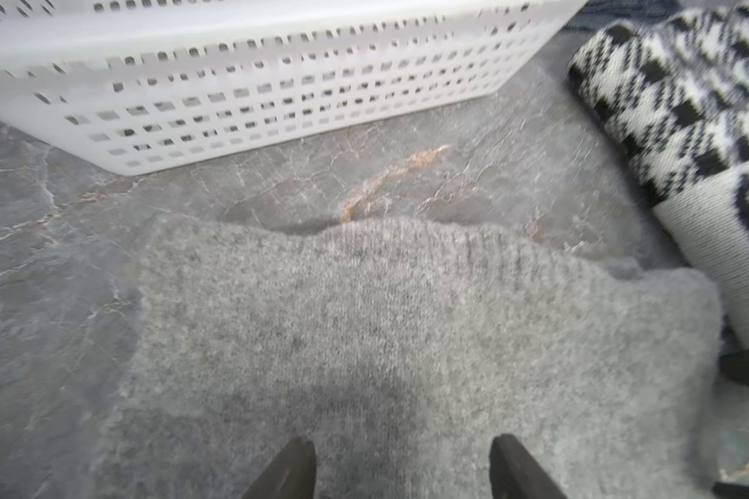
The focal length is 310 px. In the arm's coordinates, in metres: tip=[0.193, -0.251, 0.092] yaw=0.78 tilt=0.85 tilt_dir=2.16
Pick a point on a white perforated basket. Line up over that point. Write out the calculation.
White perforated basket: at (148, 86)
Where the gripper would land: (366, 428)
Error right in the picture ≈ -0.099 m
Error up in the picture ≈ 0.122 m
Picture right, in the arm's axes = (cos(yaw), sin(yaw)) = (cos(0.78), sin(0.78)) = (0.711, 0.703)
Picture up, in the arm's axes = (-sin(yaw), cos(yaw)) = (-0.703, 0.711)
Move = error right * picture right + error up * picture up = -0.099 * (0.711, 0.703) + 0.122 * (-0.703, 0.711) = (-0.156, 0.017) m
Goal = tip + move = (0.193, -0.251) + (-0.156, 0.017) = (0.037, -0.234) m
Length of the move = sqrt((-0.156)^2 + 0.017^2) = 0.157 m
Lined up before moving (within 0.02 m)? 0.157 >= 0.02, so no
